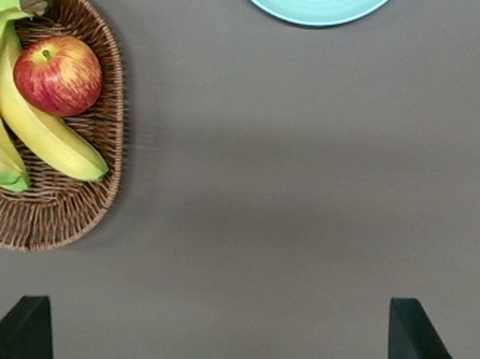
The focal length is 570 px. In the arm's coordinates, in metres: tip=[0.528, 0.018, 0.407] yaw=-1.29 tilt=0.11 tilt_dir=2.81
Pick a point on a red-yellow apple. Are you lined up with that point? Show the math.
Red-yellow apple: pixel (58, 72)
Spot straight below the gripper: (274, 83)
Offset right in the picture: about -0.190 m
Offset up in the picture: about 0.023 m
Picture right, in the arm's axes = (cos(yaw), sin(yaw)) = (cos(-1.29), sin(-1.29)) = (0.277, -0.961)
Picture up, in the arm's axes = (-sin(yaw), cos(yaw)) = (0.961, 0.277)
Move = offset right * picture right + offset up * picture up = -0.190 * (0.277, -0.961) + 0.023 * (0.961, 0.277) = (-0.031, 0.189) m
Target = tip + move = (0.528, 0.018) + (-0.031, 0.189) = (0.497, 0.207) m
Distance to move = sqrt((-0.031)^2 + 0.189^2) = 0.192 m
Lined up (within 0.02 m)? 0.192 >= 0.02, so no
